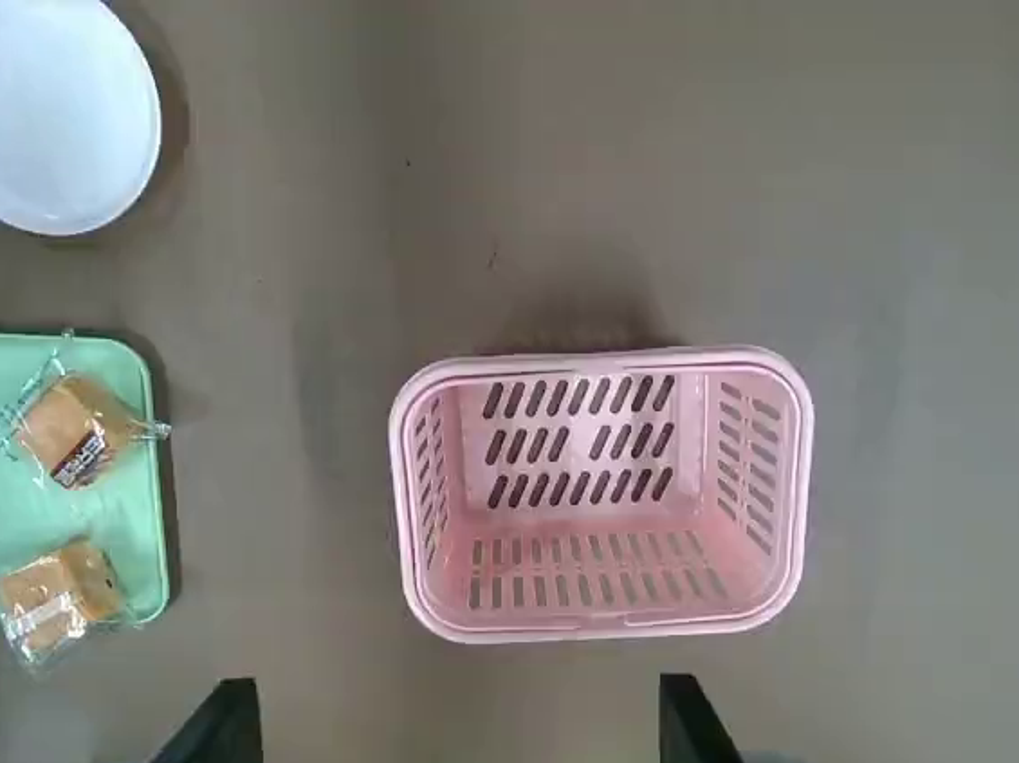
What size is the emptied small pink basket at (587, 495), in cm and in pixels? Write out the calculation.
Real size: about 27.2 cm
Edges: (398, 504), (807, 486)
Size in the image = sqrt((807 - 398)^2 + (504 - 486)^2) = 409 px
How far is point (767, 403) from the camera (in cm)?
48.8
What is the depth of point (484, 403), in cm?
59.8
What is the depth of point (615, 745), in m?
0.686
